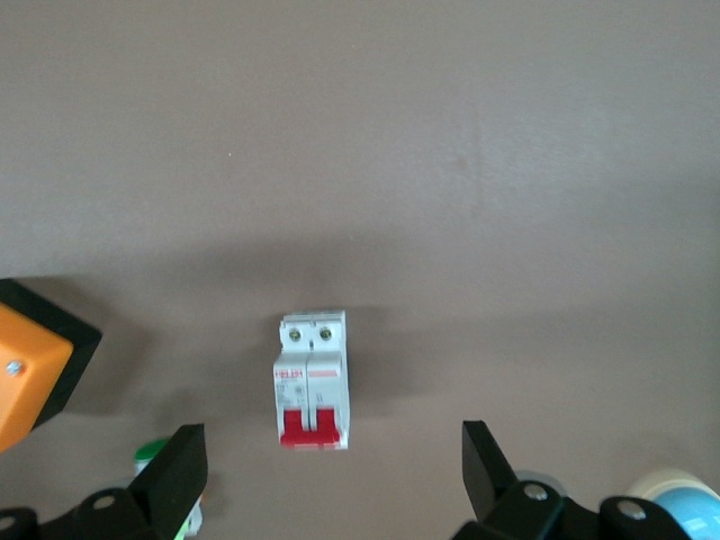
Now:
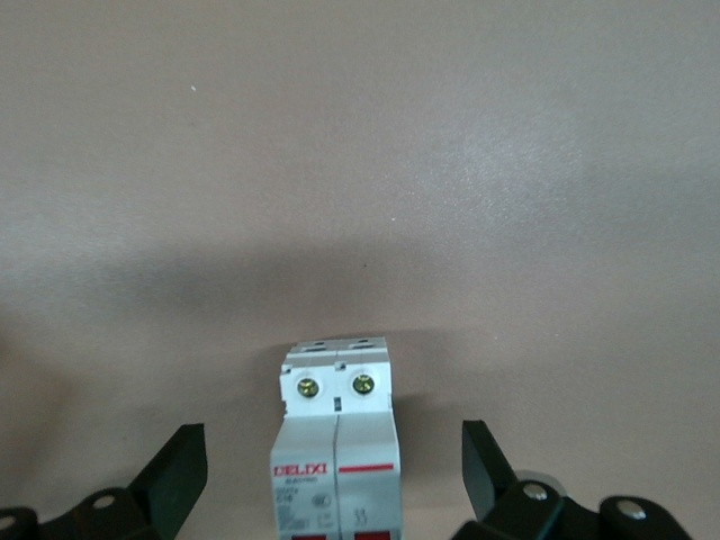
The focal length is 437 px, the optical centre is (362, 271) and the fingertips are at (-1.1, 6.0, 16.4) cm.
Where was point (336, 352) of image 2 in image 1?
[312, 316]
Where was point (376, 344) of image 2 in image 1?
[337, 313]
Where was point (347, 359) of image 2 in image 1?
[317, 320]
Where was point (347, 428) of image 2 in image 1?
[315, 356]
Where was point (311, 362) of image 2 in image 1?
[297, 322]
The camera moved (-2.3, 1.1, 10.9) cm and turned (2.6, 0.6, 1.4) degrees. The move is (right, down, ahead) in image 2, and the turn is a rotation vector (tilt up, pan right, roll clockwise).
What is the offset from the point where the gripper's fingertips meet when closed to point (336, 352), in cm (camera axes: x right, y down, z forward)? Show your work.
Match in image 1: (312, 316)
Lens distortion: small
Corrected for the turn = (312, 316) rotated by (-2.6, -0.6, -1.4) degrees = (308, 337)
Shift in x = 308 − 336 = -28 px
Pixels from centre = 308 − 362 = -54 px
Depth = (focal length × move right − pixels from centre × move ahead) / shift = (437 × (-2.3) − (-54) × 10.9) / (-28) = (-1005.1 − (-588.6)) / (-28) = -416.5 / (-28) = 14.9 cm
Right of the camera = (x − centre x) × depth / focal length = (336 − 362) × 14.9 / 437 = -0.9 cm
Down from the camera = (y − centre y) × depth / focal length = (352 − 271) × 14.9 / 437 = 2.8 cm
Offset = (right, down, depth) − fingertips = (-0.9, 2.8, 14.9) − (-1.1, 6.0, 16.4) = (0.2, -3.2, -1.5) cm
Between the fingers? no
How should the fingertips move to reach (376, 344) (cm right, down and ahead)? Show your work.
Match in image 1: (337, 313)
Lens distortion: small
Corrected for the turn = (337, 313) rotated by (-2.6, -0.6, -1.4) degrees = (334, 334)
Shift in x = 334 − 376 = -42 px
Pixels from centre = 334 − 362 = -28 px
Depth = (focal length × move right − pixels from centre × move ahead) / shift = (437 × (-2.3) − (-28) × 10.9) / (-42) = (-1005.1 − (-305.2)) / (-42) = -699.9 / (-42) = 16.7 cm
Right of the camera = (x − centre x) × depth / focal length = (376 − 362) × 16.7 / 437 = 0.5 cm
Down from the camera = (y − centre y) × depth / focal length = (344 − 271) × 16.7 / 437 = 2.8 cm
Offset = (right, down, depth) − fingertips = (0.5, 2.8, 16.7) − (-1.1, 6.0, 16.4) = (1.6, -3.2, 0.3) cm
Between the fingers? no
